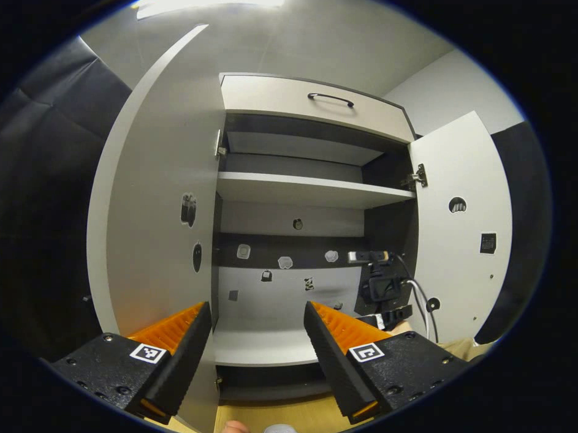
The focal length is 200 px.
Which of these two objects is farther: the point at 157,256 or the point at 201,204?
the point at 201,204

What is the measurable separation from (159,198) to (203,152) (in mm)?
121

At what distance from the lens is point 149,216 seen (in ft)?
0.31

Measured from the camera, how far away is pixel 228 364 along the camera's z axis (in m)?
0.28

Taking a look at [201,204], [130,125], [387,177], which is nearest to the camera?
[130,125]

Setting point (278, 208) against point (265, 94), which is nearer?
point (265, 94)

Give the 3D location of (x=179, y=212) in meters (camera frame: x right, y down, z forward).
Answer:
(-0.090, -0.004, 0.144)

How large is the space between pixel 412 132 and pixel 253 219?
1.740ft

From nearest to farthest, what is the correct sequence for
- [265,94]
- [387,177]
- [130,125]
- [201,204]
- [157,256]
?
[130,125] → [157,256] → [201,204] → [265,94] → [387,177]

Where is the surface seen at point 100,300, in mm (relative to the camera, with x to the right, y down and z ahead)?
(-83, 44, 49)

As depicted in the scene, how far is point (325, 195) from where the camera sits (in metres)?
0.42

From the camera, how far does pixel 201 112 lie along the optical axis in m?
0.17

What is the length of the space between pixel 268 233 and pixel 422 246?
1.373 ft

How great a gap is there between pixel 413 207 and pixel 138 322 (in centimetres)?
50.6

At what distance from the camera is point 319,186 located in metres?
0.34

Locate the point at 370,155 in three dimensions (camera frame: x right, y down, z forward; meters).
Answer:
(0.245, -0.200, 0.516)

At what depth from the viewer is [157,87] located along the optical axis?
0.07m

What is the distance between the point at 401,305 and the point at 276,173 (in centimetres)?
54.3

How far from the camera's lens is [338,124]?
345 mm

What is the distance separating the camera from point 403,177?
16.82 inches

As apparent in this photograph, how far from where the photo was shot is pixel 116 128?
5.9 centimetres

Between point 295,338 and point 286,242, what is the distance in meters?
0.32

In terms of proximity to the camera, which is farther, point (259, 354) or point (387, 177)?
point (387, 177)
